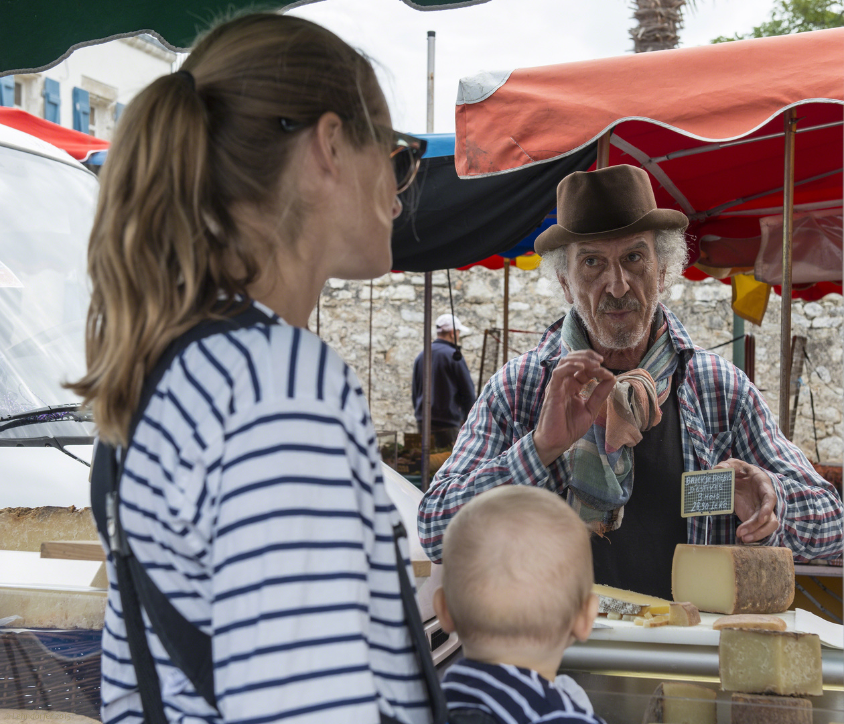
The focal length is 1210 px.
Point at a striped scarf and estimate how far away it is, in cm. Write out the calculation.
Pixel: (615, 428)
Endpoints: (591, 529), (658, 307)
Size in pixels = √((658 - 591)² + (529 - 307)²) = 232 px
Real size ≈ 36.8 cm
Depth = focal length · real size / size in pixels = 1210 · 36.8 / 232 = 191.9 cm
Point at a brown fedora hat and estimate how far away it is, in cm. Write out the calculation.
Pixel: (606, 208)
Endpoints: (536, 236), (680, 211)
Size in pixels = √((680 - 536)² + (236 - 211)²) = 146 px
Real size ≈ 24.5 cm
Depth = focal length · real size / size in pixels = 1210 · 24.5 / 146 = 203.0 cm
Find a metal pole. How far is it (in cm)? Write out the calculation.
Pixel: (426, 304)
Endpoints: (426, 490), (429, 30)
Size in pixels = √((429 - 426)² + (490 - 30)²) = 460 px
Real size ≈ 146.2 cm
Depth = focal length · real size / size in pixels = 1210 · 146.2 / 460 = 384.6 cm
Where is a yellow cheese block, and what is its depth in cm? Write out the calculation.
Pixel: (733, 578)
Endpoints: (671, 574), (794, 582)
Size in pixels = √((794 - 671)² + (582 - 574)²) = 123 px
Real size ≈ 17.4 cm
Depth = focal length · real size / size in pixels = 1210 · 17.4 / 123 = 171.2 cm
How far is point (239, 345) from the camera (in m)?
1.114
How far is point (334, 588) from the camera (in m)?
1.082
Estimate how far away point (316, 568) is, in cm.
107.9
